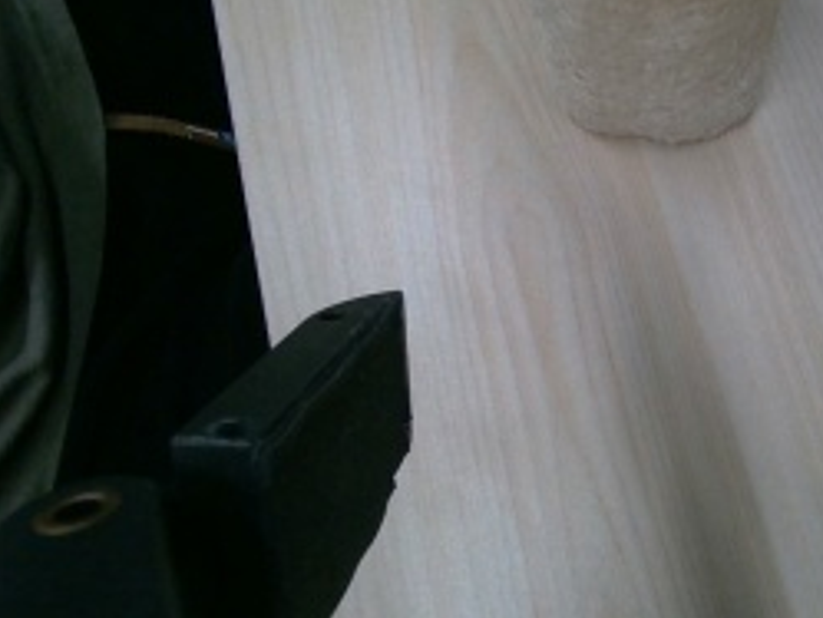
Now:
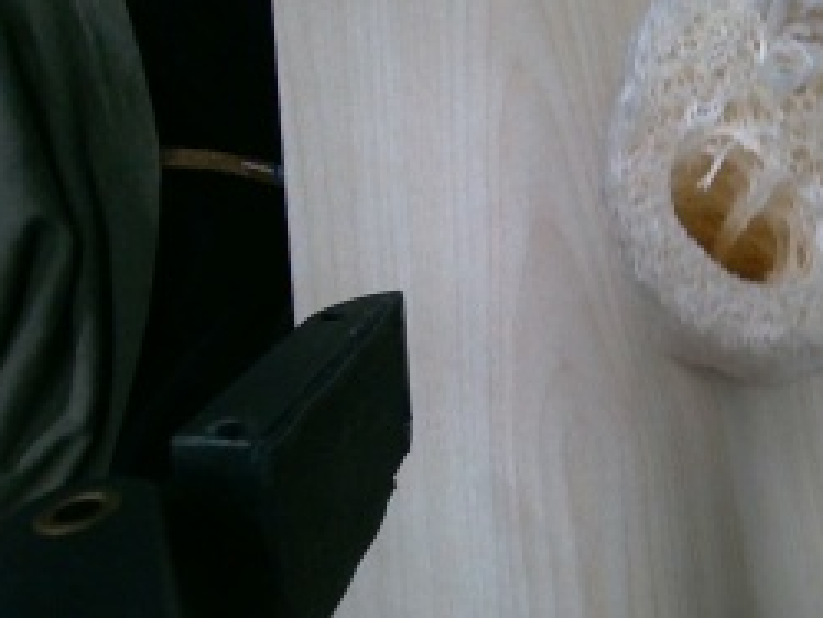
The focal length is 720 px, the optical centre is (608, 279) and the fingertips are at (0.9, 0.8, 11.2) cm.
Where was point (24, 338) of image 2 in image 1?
out of view
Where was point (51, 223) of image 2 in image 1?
out of view
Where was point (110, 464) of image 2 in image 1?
[72, 405]
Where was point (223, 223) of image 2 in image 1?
[171, 177]
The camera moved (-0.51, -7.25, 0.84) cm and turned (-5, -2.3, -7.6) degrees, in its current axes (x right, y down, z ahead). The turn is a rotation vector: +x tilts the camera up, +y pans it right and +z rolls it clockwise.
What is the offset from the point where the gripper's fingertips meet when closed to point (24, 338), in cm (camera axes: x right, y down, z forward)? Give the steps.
Same point in image 1: out of view, so can't triangulate
Depth by eye ≈ 24.9 cm
Right of the camera ≈ -20.4 cm
Down from the camera ≈ 2.1 cm
Offset = (right, down, depth) - fingertips = (-20.4, 2.1, 24.9) - (0.9, 0.8, 11.2) = (-21.3, 1.3, 13.7) cm
Between the fingers? no
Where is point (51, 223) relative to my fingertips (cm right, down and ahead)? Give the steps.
Same point in image 1: out of view, so can't triangulate
Depth by eye ≈ 25.2 cm
Right of the camera ≈ -19.7 cm
Down from the camera ≈ -2.0 cm
Offset = (right, down, depth) - fingertips = (-19.7, -2.0, 25.2) - (0.9, 0.8, 11.2) = (-20.6, -2.8, 14.0) cm
Between the fingers? no
